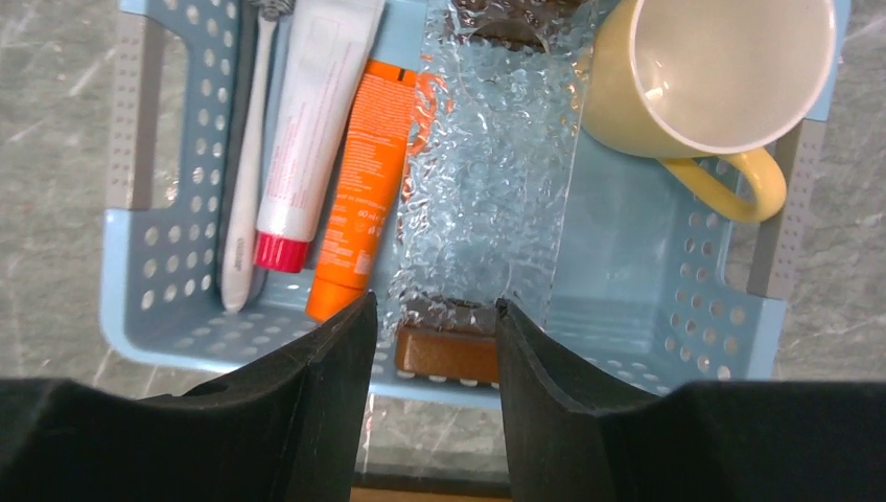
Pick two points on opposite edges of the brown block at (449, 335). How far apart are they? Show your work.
True span ≈ 3.5 cm
Edge pixels: (443, 377), (455, 299)
Span in pixels = √((455 − 443)² + (377 − 299)²) = 79 px
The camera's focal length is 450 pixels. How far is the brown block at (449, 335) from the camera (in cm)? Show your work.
Depth = focal length × true span / span in pixels = 450 × 3.5 / 79 = 19.9 cm
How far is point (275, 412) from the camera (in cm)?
6.5
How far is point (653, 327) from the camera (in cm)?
28.6
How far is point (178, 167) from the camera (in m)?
0.22
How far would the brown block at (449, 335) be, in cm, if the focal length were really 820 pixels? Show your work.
Depth = focal length × true span / span in pixels = 820 × 3.5 / 79 = 36.3 cm
